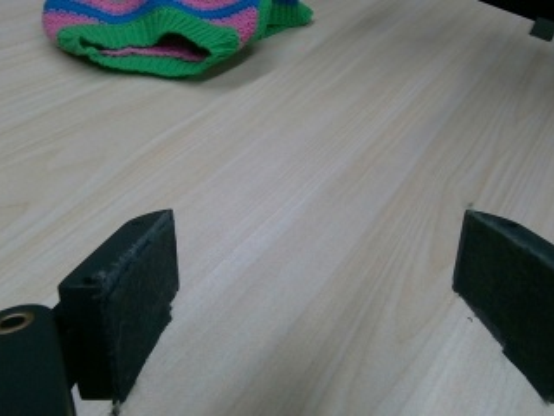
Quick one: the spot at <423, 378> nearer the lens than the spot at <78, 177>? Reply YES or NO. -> YES.
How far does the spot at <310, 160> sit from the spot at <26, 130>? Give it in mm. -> 157 mm.
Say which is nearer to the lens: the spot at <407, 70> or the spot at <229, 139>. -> The spot at <229, 139>.
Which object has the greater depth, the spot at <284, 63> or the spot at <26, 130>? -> The spot at <284, 63>.
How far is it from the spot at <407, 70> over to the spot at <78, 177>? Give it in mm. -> 243 mm.
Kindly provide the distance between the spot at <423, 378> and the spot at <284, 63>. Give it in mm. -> 224 mm.
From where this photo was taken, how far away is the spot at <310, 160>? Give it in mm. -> 215 mm.
